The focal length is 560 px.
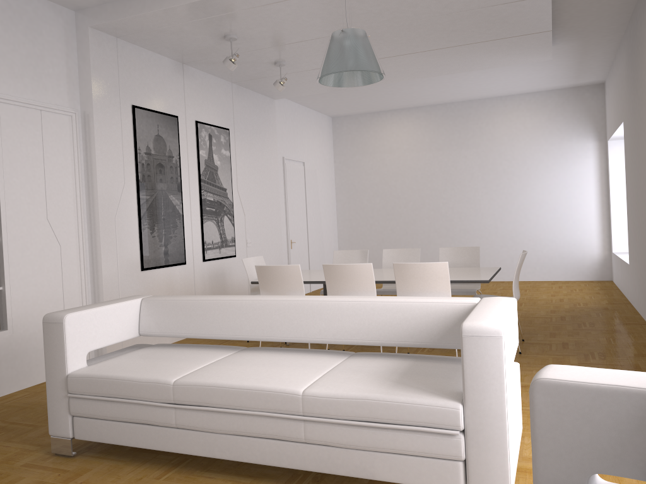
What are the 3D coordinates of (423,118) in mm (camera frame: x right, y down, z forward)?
(2000, -2231, 11119)

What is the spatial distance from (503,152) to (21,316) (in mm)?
8601

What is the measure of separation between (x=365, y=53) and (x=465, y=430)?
234 centimetres

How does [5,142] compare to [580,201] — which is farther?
[580,201]

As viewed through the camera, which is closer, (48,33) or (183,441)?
(183,441)

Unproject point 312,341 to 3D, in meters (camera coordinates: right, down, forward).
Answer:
(-0.06, 0.66, 3.31)

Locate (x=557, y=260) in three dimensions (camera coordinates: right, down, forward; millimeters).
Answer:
(4303, 557, 10269)

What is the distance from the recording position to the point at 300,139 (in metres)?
10.3

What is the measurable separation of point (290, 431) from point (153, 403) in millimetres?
811

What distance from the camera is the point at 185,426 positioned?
293cm

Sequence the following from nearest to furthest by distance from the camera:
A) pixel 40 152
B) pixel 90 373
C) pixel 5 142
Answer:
pixel 90 373 → pixel 5 142 → pixel 40 152

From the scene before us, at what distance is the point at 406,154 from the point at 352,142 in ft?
3.93

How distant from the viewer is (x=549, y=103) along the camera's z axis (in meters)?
10.2

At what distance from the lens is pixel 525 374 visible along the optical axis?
4.50 metres

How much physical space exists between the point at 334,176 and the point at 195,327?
8478mm

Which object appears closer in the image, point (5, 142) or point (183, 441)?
point (183, 441)

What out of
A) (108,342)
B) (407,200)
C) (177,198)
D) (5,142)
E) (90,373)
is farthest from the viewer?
(407,200)

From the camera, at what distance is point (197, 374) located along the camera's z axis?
3.03 metres

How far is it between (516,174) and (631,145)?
11.8 feet

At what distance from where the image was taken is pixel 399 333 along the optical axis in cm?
311

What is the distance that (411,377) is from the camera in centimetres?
276

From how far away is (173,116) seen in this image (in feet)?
21.7

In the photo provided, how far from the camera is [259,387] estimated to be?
275 centimetres
